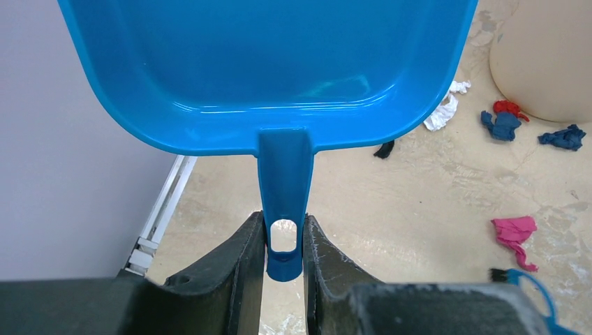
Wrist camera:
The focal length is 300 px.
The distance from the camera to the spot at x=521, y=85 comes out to 43.5 cm.
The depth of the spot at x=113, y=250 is 45.0 cm.
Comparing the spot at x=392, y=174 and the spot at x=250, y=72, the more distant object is the spot at x=392, y=174.
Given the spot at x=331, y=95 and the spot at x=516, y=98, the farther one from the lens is the spot at x=516, y=98.
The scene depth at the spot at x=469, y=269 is 40.5 cm.
